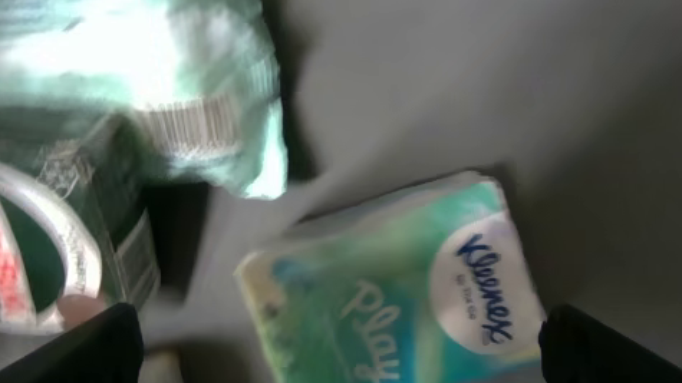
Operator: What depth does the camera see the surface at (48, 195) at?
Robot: 10.9 centimetres
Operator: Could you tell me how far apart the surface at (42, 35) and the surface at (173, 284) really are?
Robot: 8.4 centimetres
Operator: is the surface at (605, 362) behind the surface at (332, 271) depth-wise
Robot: Nope
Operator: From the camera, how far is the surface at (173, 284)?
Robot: 15.6 centimetres
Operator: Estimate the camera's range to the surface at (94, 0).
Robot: 10.4 centimetres
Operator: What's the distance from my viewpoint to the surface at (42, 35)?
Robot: 10.9 centimetres
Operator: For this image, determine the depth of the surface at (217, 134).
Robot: 12.3 centimetres
